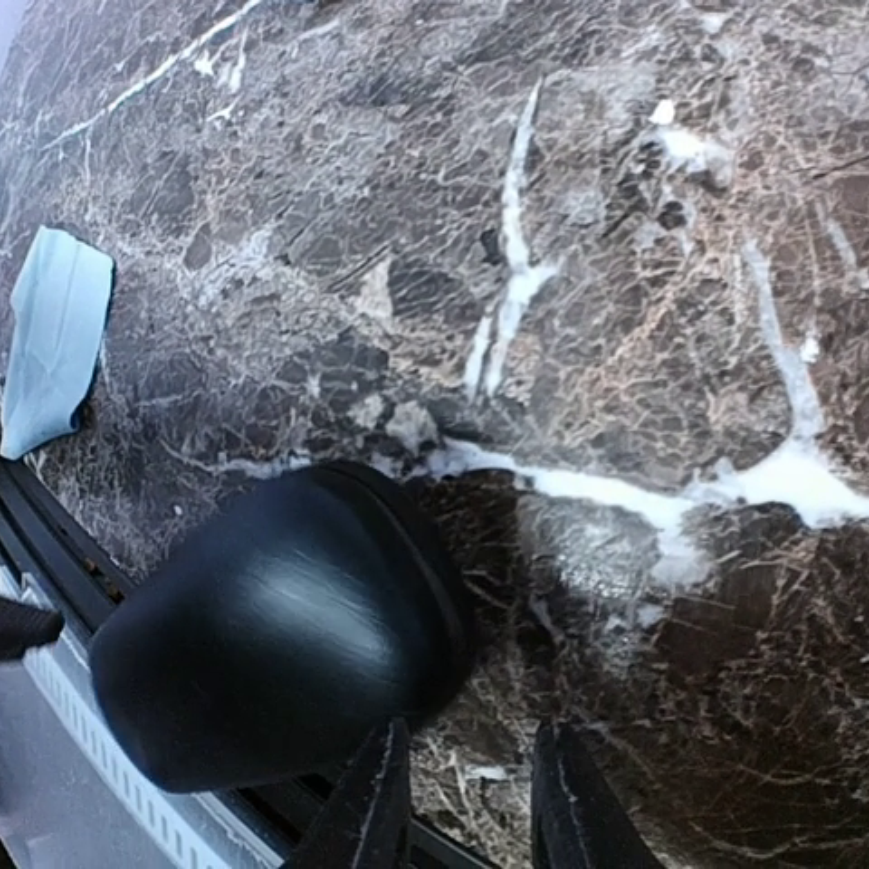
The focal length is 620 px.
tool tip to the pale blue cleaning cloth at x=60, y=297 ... 11 inches
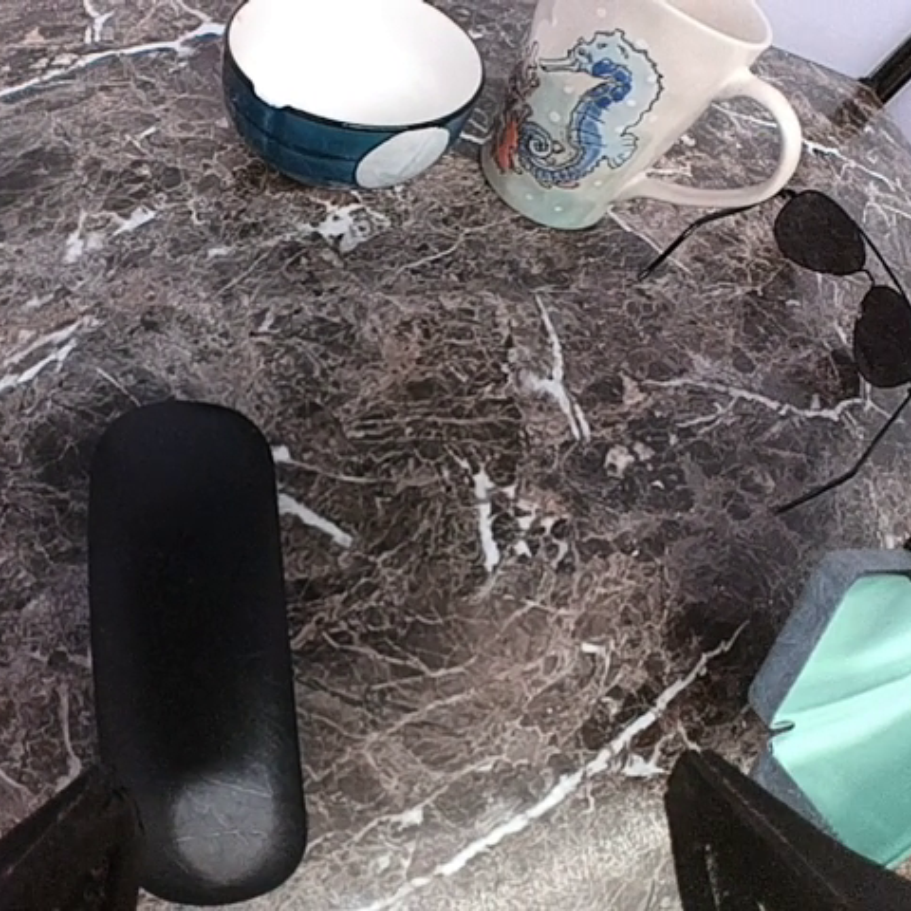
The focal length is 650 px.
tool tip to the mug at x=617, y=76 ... 10 inches
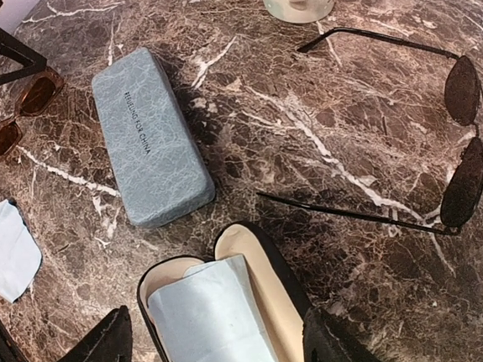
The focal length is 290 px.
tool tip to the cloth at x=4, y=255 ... 12 inches
